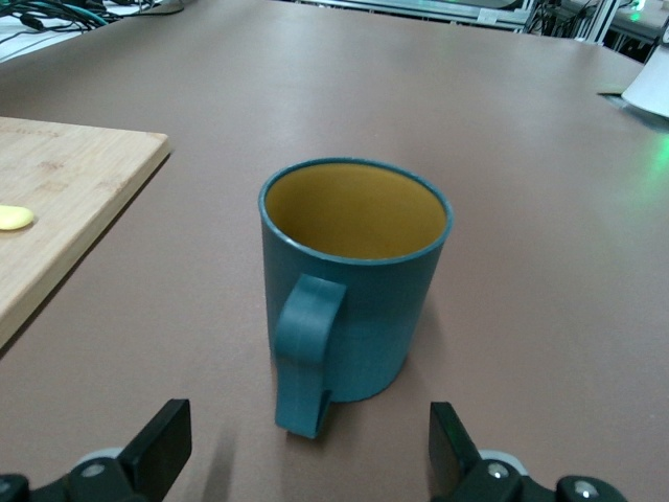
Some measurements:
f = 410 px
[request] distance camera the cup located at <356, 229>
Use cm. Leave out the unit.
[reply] 21.3
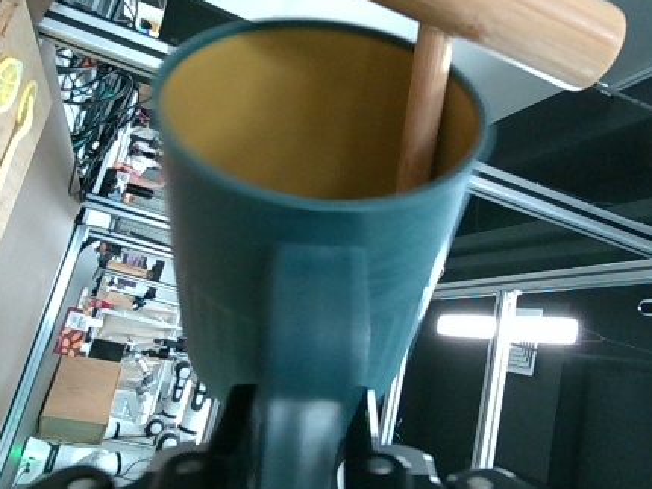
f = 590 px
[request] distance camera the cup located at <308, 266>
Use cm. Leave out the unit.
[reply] 10.4
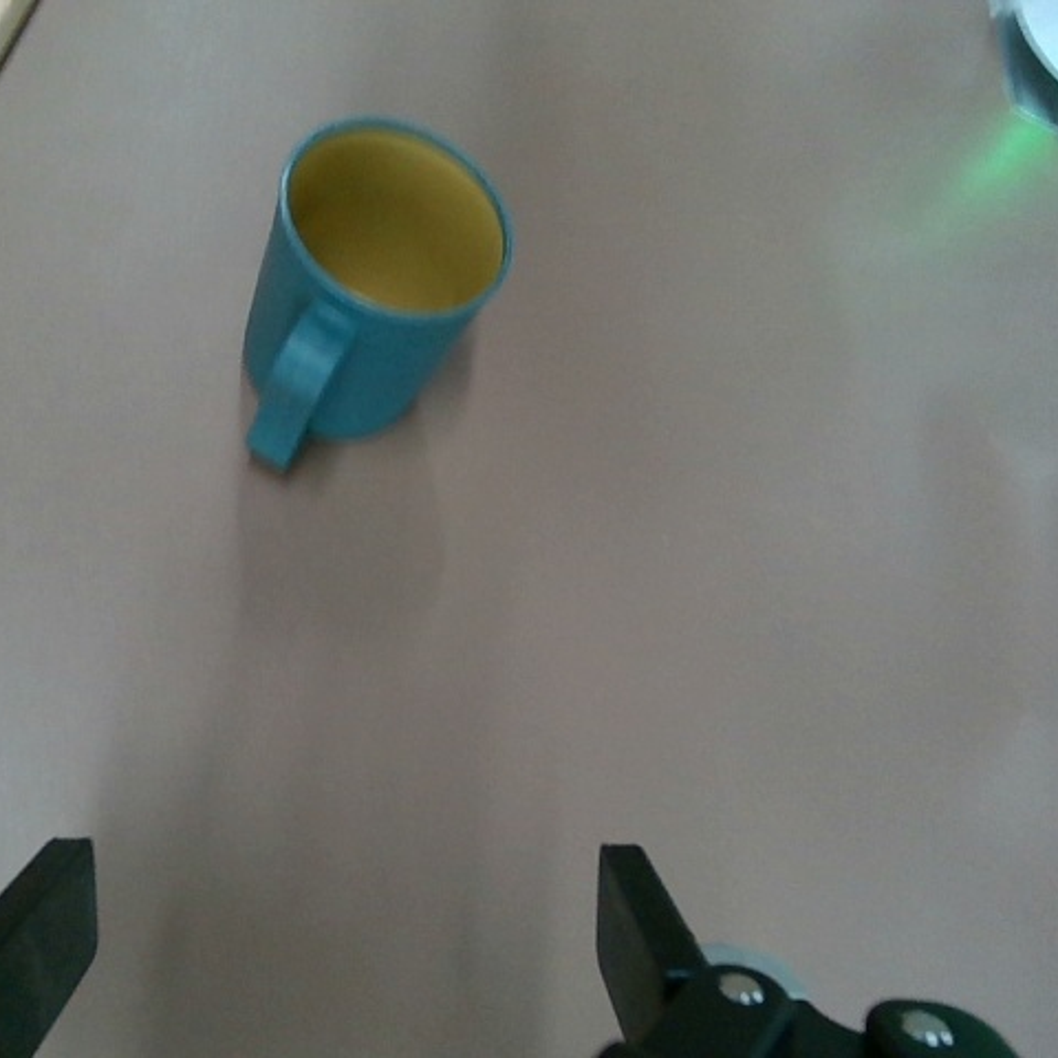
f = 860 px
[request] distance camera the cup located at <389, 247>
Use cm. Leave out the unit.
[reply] 33.2
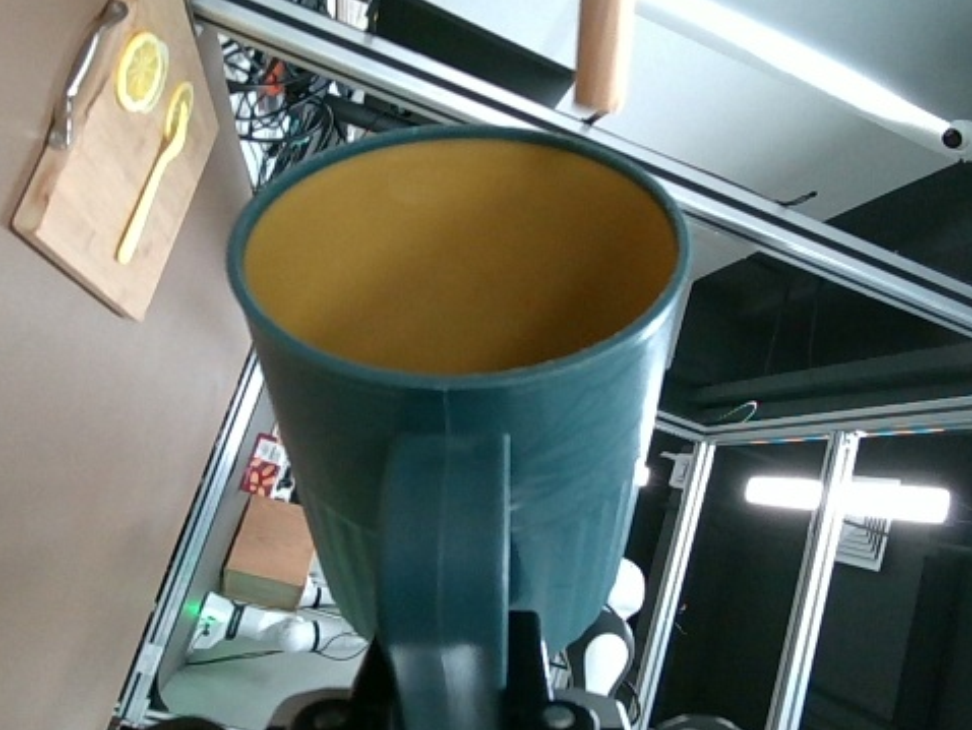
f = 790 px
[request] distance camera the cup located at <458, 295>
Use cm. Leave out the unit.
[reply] 18.2
